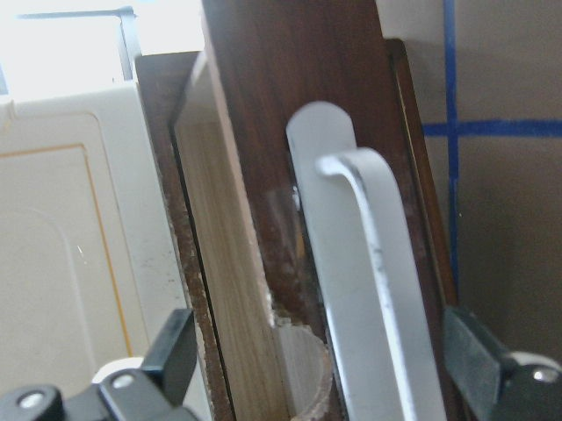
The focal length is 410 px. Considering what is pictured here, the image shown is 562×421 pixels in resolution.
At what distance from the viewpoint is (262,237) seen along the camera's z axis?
6.16 inches

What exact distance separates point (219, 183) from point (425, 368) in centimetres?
17.5

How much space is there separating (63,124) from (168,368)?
0.201 meters

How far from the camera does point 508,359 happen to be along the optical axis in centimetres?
10.1

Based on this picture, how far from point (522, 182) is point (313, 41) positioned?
0.171 meters

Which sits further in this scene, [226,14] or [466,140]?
[466,140]

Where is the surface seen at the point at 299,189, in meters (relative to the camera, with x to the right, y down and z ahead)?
(0.005, -0.008, 0.160)

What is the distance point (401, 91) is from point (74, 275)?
265mm

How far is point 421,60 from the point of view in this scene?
31.3 centimetres

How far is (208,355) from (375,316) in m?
0.139

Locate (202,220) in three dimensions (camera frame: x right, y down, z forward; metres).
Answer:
(-0.055, 0.008, 0.266)

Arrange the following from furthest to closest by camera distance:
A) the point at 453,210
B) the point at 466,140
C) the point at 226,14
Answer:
the point at 453,210 → the point at 466,140 → the point at 226,14

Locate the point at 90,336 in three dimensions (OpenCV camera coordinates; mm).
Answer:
(-119, 77, 247)

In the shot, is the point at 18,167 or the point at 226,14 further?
the point at 18,167

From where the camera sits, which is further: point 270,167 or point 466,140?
point 466,140

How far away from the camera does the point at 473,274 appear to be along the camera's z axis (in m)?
0.312

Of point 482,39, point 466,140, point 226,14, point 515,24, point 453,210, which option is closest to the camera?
point 226,14

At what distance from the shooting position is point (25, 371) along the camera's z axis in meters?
0.235

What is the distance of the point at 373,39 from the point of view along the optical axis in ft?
0.591

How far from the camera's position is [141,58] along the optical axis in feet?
0.852

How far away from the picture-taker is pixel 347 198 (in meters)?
0.163

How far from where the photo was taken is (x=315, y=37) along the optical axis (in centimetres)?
16.9

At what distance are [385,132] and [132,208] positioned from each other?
164mm
